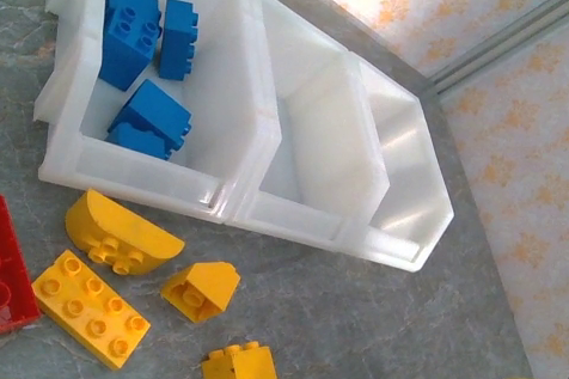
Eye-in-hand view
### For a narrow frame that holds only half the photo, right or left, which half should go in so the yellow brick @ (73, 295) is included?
left

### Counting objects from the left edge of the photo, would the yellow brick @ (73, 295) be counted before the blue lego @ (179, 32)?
yes

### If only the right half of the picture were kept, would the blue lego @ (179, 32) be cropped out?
yes

